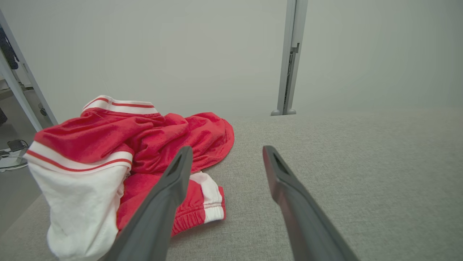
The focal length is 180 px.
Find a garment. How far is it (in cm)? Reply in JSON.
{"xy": [118, 143], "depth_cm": 18.7}
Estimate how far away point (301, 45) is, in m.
0.672
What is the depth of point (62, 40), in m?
0.605
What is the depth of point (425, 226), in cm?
17.7
